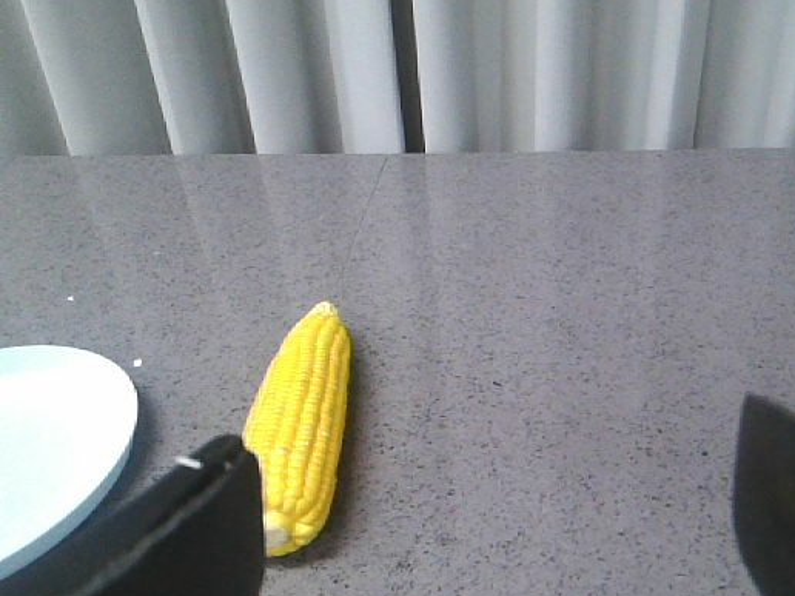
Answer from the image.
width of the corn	4.7 cm.
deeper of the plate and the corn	The plate.
